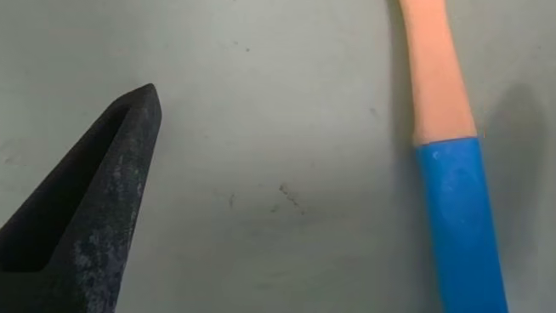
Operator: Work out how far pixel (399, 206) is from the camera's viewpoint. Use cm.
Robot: About 13.8 cm
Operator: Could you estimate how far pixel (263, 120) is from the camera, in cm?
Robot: About 13.8 cm
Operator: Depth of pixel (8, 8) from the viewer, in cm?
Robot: About 14.0 cm
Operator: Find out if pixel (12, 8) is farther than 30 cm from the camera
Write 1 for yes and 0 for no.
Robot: 0
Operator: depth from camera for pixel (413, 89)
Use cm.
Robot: About 12.9 cm
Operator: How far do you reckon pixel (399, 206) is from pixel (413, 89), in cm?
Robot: About 3.0 cm
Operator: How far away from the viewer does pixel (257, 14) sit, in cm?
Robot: About 13.8 cm
